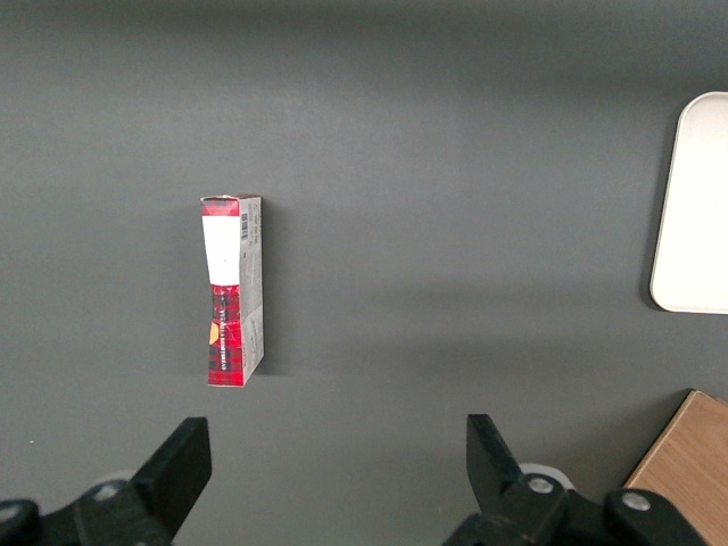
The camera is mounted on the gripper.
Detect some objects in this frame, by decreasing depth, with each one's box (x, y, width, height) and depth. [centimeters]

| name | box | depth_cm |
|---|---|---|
| brown wooden board | [626, 390, 102, 155] | 55.2 |
| white rectangular tray | [651, 92, 77, 222] | 55.0 |
| red and white box | [201, 195, 63, 192] | 43.9 |

